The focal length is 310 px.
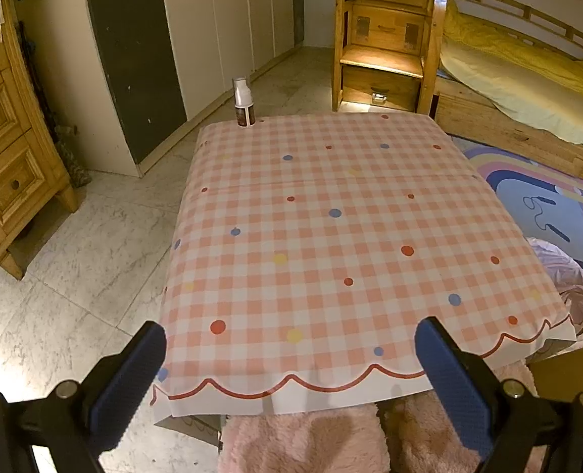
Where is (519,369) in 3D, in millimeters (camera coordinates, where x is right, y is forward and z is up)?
(235, 234, -136)

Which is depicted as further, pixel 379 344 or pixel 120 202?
pixel 120 202

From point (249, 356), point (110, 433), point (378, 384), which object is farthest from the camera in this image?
point (249, 356)

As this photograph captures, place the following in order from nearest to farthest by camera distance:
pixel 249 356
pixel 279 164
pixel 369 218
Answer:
pixel 249 356 < pixel 369 218 < pixel 279 164

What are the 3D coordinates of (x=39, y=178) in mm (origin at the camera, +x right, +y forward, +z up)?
(-907, 834, 211)

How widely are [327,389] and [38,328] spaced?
0.966 m

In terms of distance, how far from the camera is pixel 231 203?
15.65 inches

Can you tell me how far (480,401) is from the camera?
6.1 cm

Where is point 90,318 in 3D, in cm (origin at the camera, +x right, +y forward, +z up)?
(-59.1, 75.1, -23.9)

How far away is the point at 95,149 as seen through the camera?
3.669ft

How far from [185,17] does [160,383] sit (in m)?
1.423

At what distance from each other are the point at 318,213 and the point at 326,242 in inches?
1.87

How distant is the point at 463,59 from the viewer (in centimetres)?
111.7

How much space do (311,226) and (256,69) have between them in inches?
73.97

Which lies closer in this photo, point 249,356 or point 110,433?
point 110,433

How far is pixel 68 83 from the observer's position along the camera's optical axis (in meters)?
0.877

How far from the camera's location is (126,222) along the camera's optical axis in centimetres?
100.9

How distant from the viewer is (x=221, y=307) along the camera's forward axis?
295 mm

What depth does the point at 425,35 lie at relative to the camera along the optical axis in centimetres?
131.6

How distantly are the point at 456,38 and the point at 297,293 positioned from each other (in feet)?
7.312

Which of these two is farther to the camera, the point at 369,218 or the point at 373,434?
the point at 369,218

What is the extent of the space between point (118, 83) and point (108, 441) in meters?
1.186

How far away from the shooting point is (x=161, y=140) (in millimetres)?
1234
